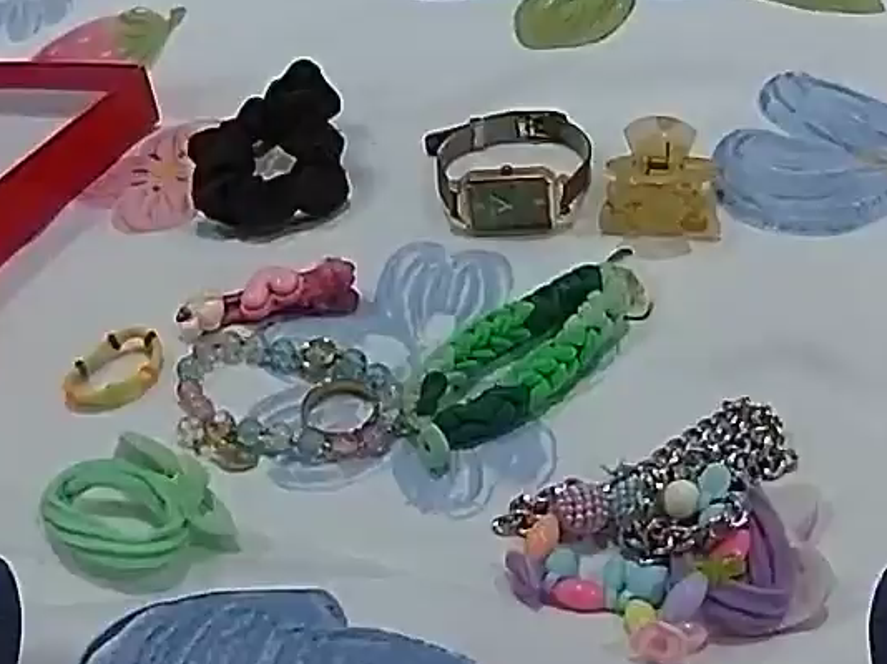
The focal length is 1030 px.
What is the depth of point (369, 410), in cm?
29.3
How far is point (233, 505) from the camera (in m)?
0.27
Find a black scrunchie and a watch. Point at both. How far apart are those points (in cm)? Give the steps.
Black scrunchie: at (293, 120), depth ≈ 38.4 cm
Watch: at (514, 195), depth ≈ 34.7 cm
Offset across the image ≈ 8.7 cm
Depth offset = 38.4 - 34.7 = 3.7 cm
Distance = √(offset across the image² + depth offset²) = √(8.7² + 3.7²) = 9.5 cm
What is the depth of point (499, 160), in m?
0.38
